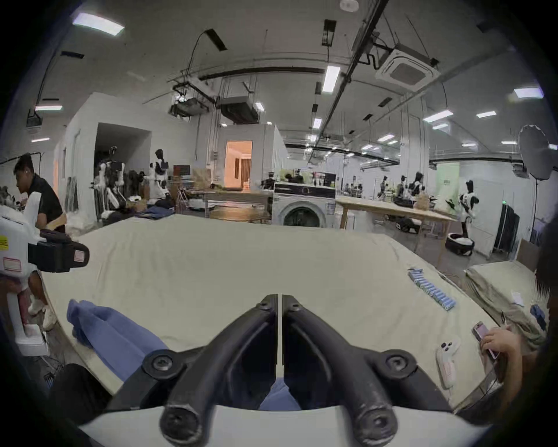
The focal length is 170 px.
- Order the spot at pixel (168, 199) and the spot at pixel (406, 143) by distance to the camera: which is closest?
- the spot at pixel (168, 199)
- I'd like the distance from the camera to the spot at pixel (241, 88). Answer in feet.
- 18.8 ft
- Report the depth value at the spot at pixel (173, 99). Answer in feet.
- 13.4 ft
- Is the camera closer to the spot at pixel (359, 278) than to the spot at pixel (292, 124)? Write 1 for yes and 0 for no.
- 1
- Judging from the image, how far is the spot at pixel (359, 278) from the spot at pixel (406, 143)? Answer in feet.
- 23.2 ft
